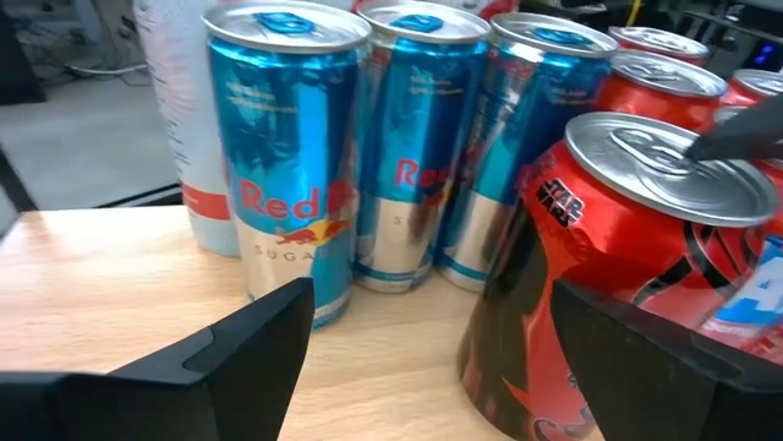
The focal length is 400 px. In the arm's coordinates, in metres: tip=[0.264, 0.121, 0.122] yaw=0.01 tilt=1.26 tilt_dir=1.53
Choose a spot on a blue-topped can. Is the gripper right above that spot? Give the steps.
Blue-topped can: pixel (428, 61)
Spot straight below the gripper: (390, 430)
Error right in the picture ≈ -0.004 m
Error up in the picture ≈ 0.071 m
Picture right, in the arm's axes = (cos(yaw), sin(yaw)) = (cos(0.01), sin(0.01)) = (1.000, 0.010)
Picture up, in the arm's axes = (-sin(yaw), cos(yaw)) = (-0.010, 1.000)
Move = error right * picture right + error up * picture up = -0.004 * (1.000, 0.010) + 0.071 * (-0.010, 1.000) = (-0.005, 0.071) m
Goal = tip + move = (0.264, 0.121) + (-0.005, 0.071) = (0.259, 0.192) m
Distance to move = sqrt((-0.005)^2 + 0.071^2) = 0.071 m
Lined up (within 0.02 m)? 0.071 >= 0.02, so no
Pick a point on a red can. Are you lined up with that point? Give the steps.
Red can: pixel (638, 221)
Spot straight below the gripper: (390, 430)
Error right in the picture ≈ 0.045 m
Error up in the picture ≈ 0.002 m
Picture right, in the arm's axes = (cos(yaw), sin(yaw)) = (cos(0.01), sin(0.01)) = (1.000, 0.010)
Picture up, in the arm's axes = (-sin(yaw), cos(yaw)) = (-0.010, 1.000)
Move = error right * picture right + error up * picture up = 0.045 * (1.000, 0.010) + 0.002 * (-0.010, 1.000) = (0.045, 0.002) m
Goal = tip + move = (0.264, 0.121) + (0.045, 0.002) = (0.309, 0.123) m
Distance to move = sqrt(0.045^2 + 0.002^2) = 0.045 m
Lined up (within 0.02 m)? 0.045 >= 0.02, so no
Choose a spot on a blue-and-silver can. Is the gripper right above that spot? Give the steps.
Blue-and-silver can: pixel (289, 47)
Spot straight below the gripper: (390, 430)
Error right in the picture ≈ -0.048 m
Error up in the picture ≈ 0.042 m
Picture right, in the arm's axes = (cos(yaw), sin(yaw)) = (cos(0.01), sin(0.01)) = (1.000, 0.010)
Picture up, in the arm's axes = (-sin(yaw), cos(yaw)) = (-0.010, 1.000)
Move = error right * picture right + error up * picture up = -0.048 * (1.000, 0.010) + 0.042 * (-0.010, 1.000) = (-0.048, 0.042) m
Goal = tip + move = (0.264, 0.121) + (-0.048, 0.042) = (0.216, 0.163) m
Distance to move = sqrt((-0.048)^2 + 0.042^2) = 0.064 m
Lined up (within 0.02 m)? 0.064 >= 0.02, so no
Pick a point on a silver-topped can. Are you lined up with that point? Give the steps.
Silver-topped can: pixel (667, 43)
Spot straight below the gripper: (390, 430)
Error right in the picture ≈ 0.146 m
Error up in the picture ≈ 0.175 m
Picture right, in the arm's axes = (cos(yaw), sin(yaw)) = (cos(0.01), sin(0.01)) = (1.000, 0.010)
Picture up, in the arm's axes = (-sin(yaw), cos(yaw)) = (-0.010, 1.000)
Move = error right * picture right + error up * picture up = 0.146 * (1.000, 0.010) + 0.175 * (-0.010, 1.000) = (0.144, 0.176) m
Goal = tip + move = (0.264, 0.121) + (0.144, 0.176) = (0.408, 0.297) m
Distance to move = sqrt(0.144^2 + 0.176^2) = 0.227 m
Lined up (within 0.02 m)? 0.227 >= 0.02, so no
